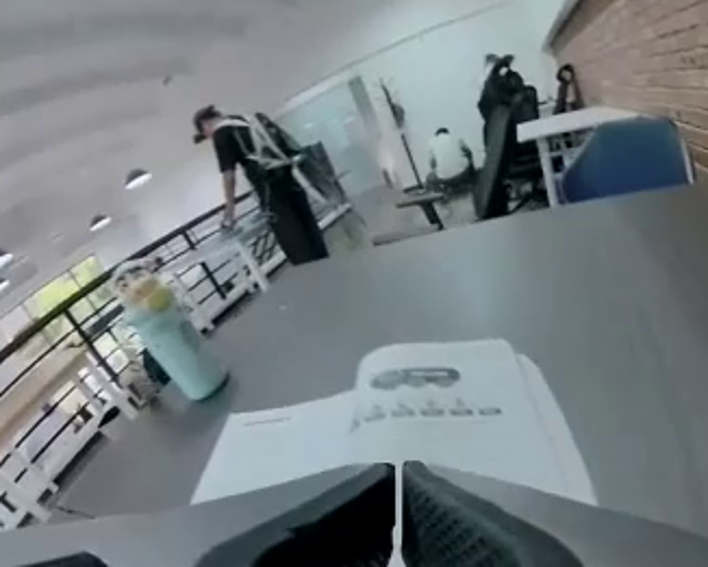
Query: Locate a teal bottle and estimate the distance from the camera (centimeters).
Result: (179,346), 44.6 cm
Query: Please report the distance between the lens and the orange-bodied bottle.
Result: I can't spot any orange-bodied bottle.
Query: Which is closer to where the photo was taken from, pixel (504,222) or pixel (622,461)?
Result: Of pixel (504,222) and pixel (622,461), the one in front from the camera's view is pixel (622,461).
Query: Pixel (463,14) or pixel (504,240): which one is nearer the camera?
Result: Between pixel (463,14) and pixel (504,240), the one more in the foreground is pixel (504,240).
